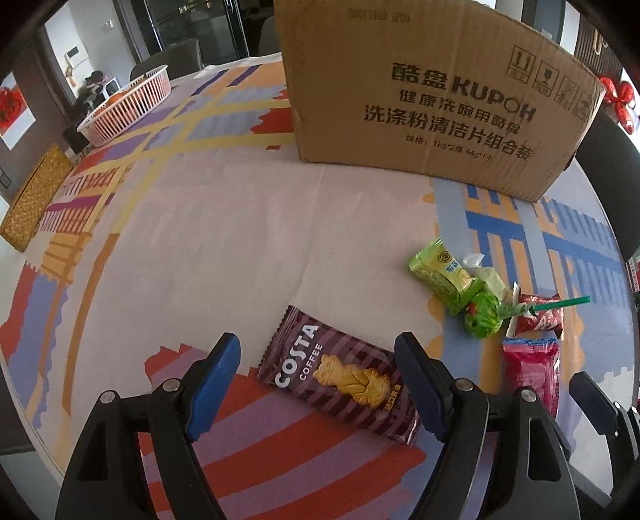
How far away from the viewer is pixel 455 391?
6.7cm

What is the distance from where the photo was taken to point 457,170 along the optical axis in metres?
0.161

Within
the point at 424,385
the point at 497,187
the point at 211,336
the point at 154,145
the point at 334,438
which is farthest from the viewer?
the point at 154,145

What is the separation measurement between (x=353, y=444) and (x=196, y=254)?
0.525ft

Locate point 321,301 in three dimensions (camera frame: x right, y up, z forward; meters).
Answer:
(0.002, -0.017, 0.141)

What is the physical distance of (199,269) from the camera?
158mm

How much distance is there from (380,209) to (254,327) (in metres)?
0.115

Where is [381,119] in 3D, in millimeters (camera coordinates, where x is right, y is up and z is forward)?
(43, 103, 138)

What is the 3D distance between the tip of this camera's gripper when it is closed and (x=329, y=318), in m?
0.013

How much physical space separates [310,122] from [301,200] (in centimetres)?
5.9

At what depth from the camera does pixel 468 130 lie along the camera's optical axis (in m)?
0.124

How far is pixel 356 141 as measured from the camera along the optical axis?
0.161 metres

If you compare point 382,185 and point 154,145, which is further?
point 154,145

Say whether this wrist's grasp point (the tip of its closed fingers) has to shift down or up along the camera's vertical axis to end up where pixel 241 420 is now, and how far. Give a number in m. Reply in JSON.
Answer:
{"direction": "down", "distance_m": 0.048}

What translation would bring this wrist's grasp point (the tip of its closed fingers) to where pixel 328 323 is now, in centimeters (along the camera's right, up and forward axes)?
(0.7, 0.6, 0.4)

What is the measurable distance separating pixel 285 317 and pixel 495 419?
0.112 metres

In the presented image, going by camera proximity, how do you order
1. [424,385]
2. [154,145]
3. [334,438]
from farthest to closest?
[154,145] > [334,438] > [424,385]

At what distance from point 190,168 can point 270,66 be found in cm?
33.6

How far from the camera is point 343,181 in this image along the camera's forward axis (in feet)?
0.594

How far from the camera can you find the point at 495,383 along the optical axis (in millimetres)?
108

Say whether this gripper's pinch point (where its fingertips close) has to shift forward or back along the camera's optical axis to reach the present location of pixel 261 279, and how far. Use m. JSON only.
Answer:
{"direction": "forward", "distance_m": 0.020}

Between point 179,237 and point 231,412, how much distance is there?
13.6 cm

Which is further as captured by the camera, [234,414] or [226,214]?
[226,214]

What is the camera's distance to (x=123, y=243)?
0.588 ft

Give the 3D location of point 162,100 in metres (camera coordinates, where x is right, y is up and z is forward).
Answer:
(-0.334, 0.372, 0.354)

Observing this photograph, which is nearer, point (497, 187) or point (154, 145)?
point (497, 187)

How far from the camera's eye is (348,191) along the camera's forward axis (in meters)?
0.176
